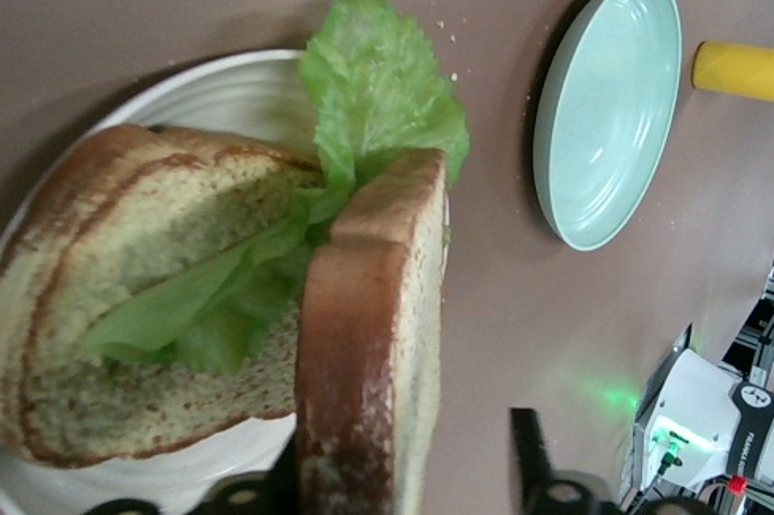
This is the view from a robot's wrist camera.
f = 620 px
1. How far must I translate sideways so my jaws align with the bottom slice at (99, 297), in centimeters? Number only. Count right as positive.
-9.5
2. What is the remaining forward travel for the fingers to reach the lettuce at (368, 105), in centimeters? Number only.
6.6
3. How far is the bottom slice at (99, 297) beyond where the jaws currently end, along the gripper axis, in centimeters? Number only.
1.6
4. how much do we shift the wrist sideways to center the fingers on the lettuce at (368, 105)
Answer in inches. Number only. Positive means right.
-0.9
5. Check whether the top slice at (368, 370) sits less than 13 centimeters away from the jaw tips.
Yes.
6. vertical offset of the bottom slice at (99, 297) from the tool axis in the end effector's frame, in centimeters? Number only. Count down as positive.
-3.5
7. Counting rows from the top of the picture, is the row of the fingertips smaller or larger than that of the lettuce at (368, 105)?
Larger.
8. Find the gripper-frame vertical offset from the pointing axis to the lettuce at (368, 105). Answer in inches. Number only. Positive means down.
-3.7
